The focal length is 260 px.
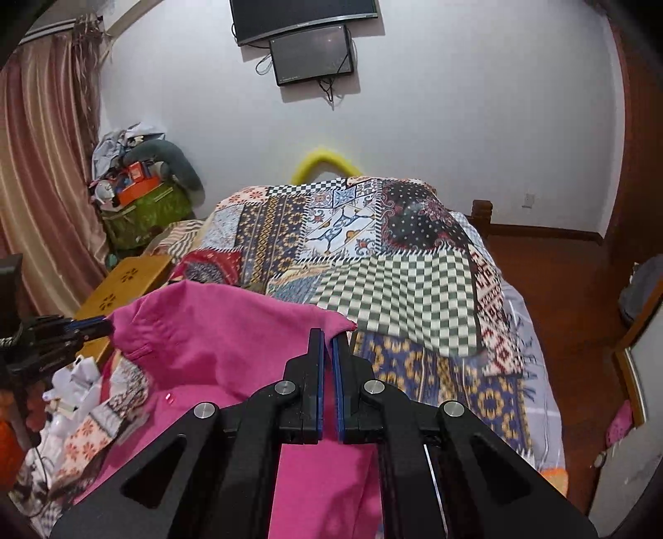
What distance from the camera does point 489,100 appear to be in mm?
887

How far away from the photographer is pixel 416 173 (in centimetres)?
126.9

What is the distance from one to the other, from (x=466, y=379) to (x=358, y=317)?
0.178 metres

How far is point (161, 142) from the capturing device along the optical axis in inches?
47.67

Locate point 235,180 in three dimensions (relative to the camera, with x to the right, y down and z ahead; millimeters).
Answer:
(-564, -600, 1476)

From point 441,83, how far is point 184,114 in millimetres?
1506

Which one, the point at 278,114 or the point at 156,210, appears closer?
the point at 278,114

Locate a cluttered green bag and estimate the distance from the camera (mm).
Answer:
(141, 212), 1196 mm

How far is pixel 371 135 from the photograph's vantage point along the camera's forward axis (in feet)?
3.881

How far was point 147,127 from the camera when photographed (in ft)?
4.047

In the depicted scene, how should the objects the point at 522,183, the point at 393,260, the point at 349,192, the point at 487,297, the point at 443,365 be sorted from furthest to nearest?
1. the point at 522,183
2. the point at 349,192
3. the point at 393,260
4. the point at 487,297
5. the point at 443,365

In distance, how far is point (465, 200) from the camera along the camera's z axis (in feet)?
4.260

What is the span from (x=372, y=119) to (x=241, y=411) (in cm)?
137.5

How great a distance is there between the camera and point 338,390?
3.18 inches

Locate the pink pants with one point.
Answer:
(232,332)

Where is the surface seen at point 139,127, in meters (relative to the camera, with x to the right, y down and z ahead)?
(-1.280, -1.019, 1.197)

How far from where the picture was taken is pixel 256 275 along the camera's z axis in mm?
586

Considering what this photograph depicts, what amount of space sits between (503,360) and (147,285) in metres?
0.872

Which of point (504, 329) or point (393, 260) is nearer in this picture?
point (504, 329)
